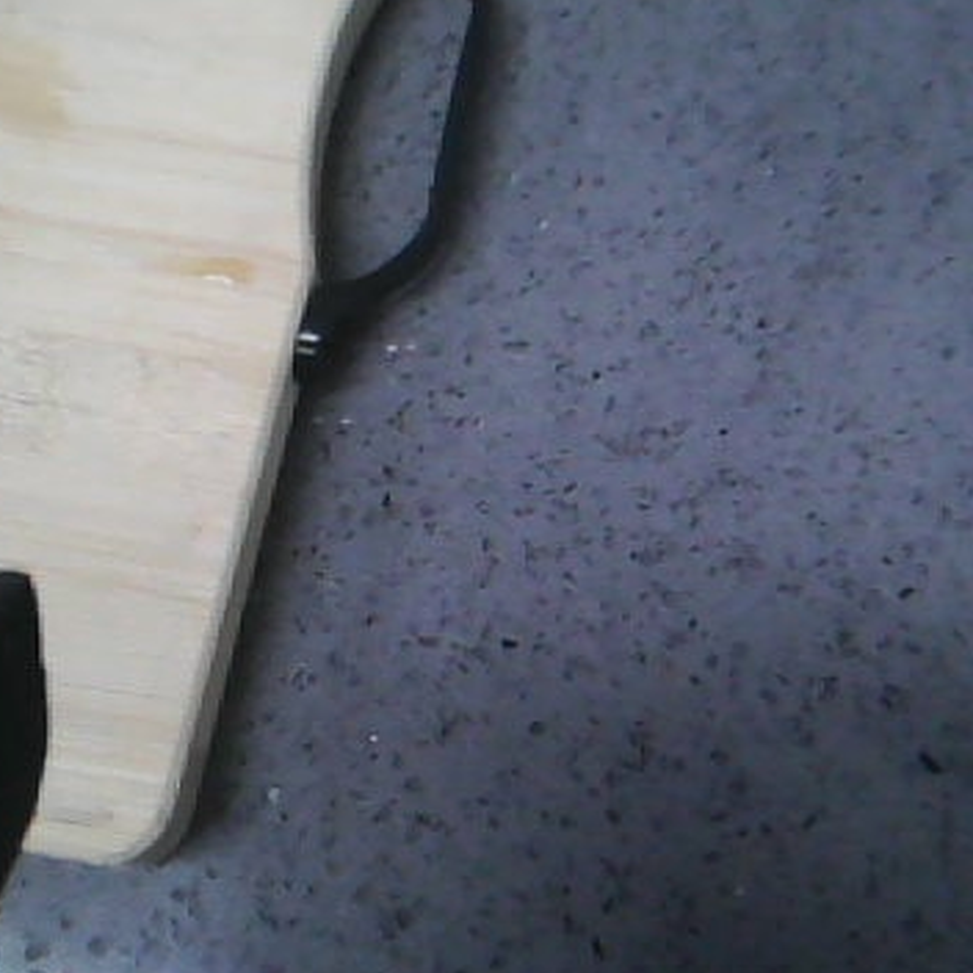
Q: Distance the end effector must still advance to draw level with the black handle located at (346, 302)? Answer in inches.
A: That'd be 4.8 inches.
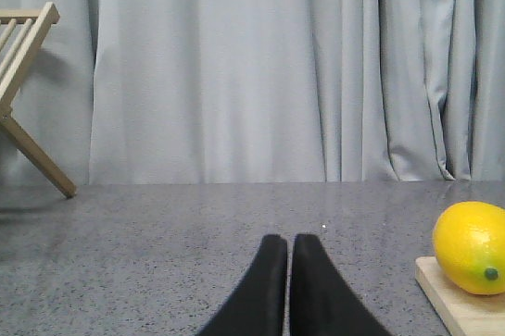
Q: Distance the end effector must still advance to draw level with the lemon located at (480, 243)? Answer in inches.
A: That'd be 6.7 inches.
